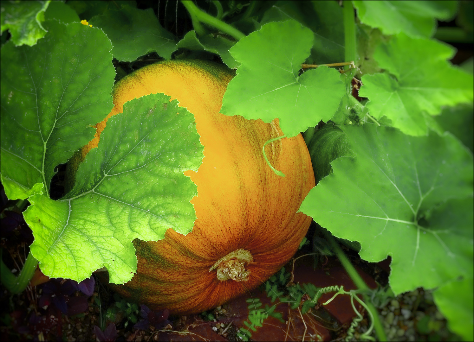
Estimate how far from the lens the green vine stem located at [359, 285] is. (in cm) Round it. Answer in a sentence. The distance from the camera to the green vine stem located at [359, 285] is 78 cm.
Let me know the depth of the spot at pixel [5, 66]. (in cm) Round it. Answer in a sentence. By my estimate, the spot at pixel [5, 66] is 69 cm from the camera.
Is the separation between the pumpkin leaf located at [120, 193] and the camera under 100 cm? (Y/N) Y.
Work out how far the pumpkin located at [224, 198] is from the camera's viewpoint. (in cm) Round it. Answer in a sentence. The distance between the lens and the pumpkin located at [224, 198] is 79 cm.
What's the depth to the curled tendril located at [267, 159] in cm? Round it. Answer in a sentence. The z-distance from the camera to the curled tendril located at [267, 159] is 80 cm.
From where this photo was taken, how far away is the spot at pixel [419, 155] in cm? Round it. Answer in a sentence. The z-distance from the camera to the spot at pixel [419, 155] is 70 cm.
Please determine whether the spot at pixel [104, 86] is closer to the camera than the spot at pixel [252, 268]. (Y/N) Y.
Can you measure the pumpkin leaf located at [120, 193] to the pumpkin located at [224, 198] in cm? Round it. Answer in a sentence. Between the pumpkin leaf located at [120, 193] and the pumpkin located at [224, 198], the distance is 14 cm.
